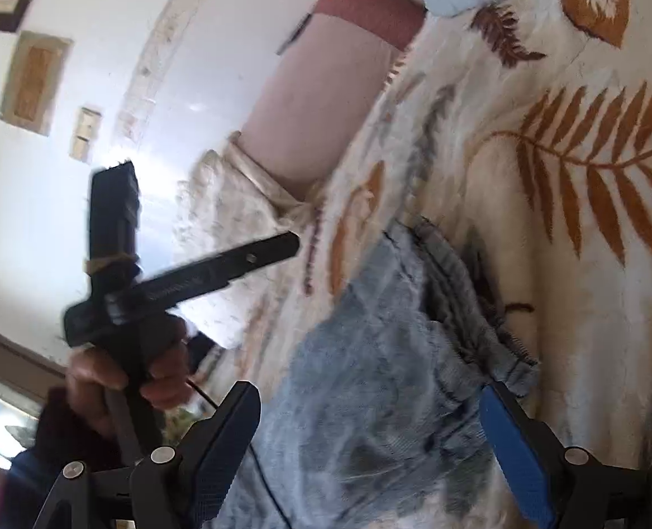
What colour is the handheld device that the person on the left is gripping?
The handheld device is black.
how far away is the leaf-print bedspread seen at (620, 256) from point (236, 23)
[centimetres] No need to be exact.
96
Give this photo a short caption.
Crumpled denim on a patterned bed
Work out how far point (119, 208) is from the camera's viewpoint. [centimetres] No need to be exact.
18
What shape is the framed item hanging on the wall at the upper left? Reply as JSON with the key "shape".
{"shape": "rectangular"}
